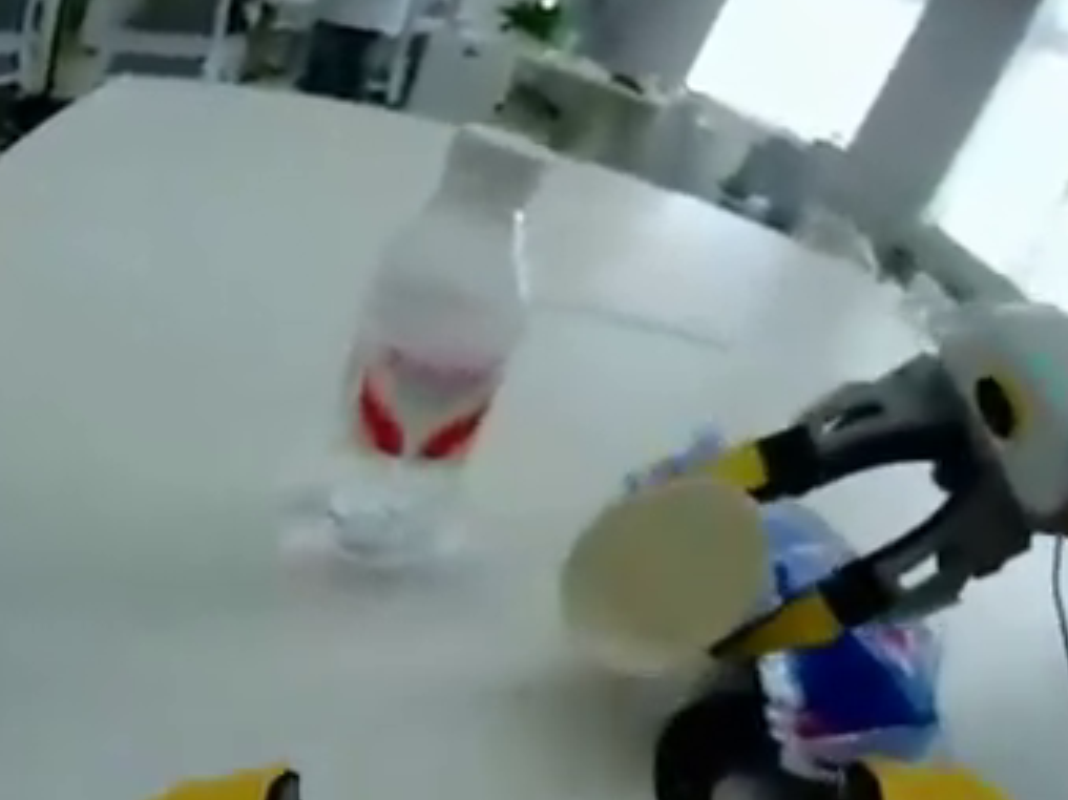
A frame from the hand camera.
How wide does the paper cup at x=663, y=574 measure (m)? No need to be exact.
0.08
